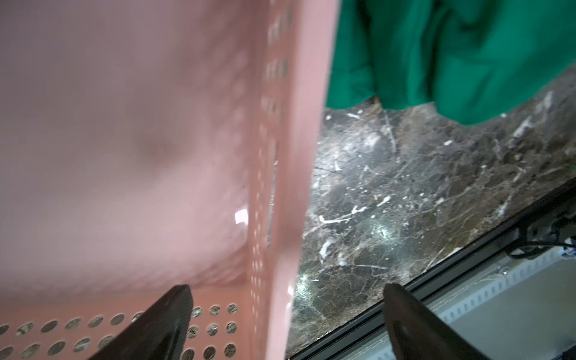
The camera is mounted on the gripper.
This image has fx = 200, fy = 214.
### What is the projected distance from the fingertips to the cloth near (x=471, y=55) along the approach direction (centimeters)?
Approx. 3.8 cm

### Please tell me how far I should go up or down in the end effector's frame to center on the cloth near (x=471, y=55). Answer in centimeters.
Up by 9.4 cm

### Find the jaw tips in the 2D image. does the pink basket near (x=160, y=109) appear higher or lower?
Higher

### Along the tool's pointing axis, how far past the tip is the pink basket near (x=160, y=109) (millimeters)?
Approx. 74 mm

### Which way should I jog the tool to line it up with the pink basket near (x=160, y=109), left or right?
Left

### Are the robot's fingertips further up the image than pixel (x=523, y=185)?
No

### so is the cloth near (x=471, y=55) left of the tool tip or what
No

